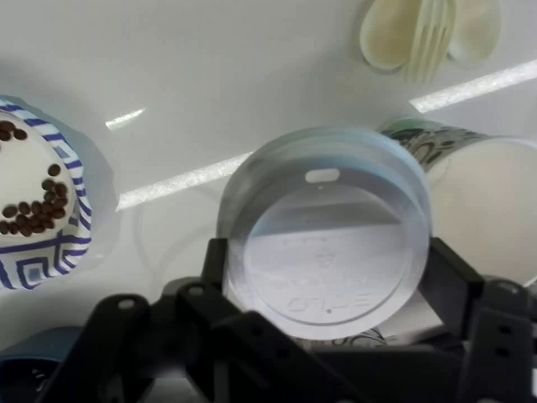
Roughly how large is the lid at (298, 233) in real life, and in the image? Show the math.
True size ≈ 7.8 cm
Edges: (217, 233), (429, 233)
Apparent size = 429 - 217 = 212 px
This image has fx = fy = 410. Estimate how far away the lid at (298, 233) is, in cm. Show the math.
Distance from the camera = focal length × true size / apparent size = 410 × 7.8 / 212 = 15.1 cm
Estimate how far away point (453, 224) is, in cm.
22.0
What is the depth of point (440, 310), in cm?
14.4
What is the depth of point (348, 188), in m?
0.140
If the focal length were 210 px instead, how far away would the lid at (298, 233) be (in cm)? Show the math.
Distance from the camera = focal length × true size / apparent size = 210 × 7.8 / 212 = 7.7 cm
